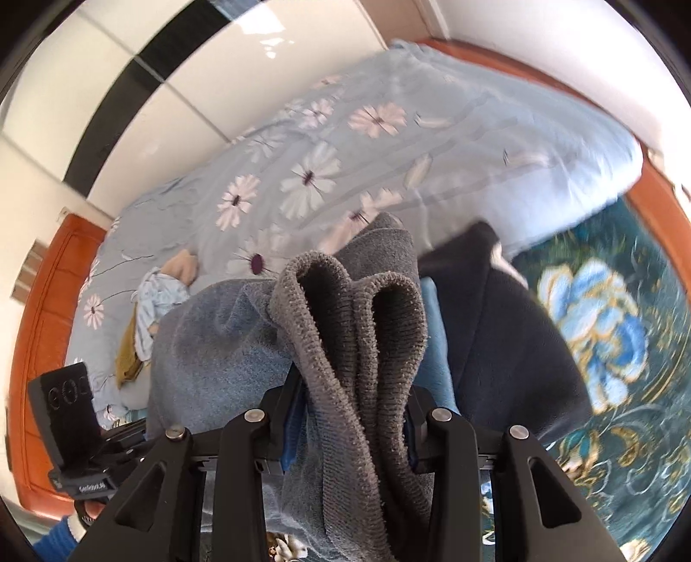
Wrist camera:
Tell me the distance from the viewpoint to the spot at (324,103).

28.8 inches

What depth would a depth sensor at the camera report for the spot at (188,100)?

36.6 inches

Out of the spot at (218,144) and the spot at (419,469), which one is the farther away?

The spot at (218,144)

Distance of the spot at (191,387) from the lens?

5.2 inches

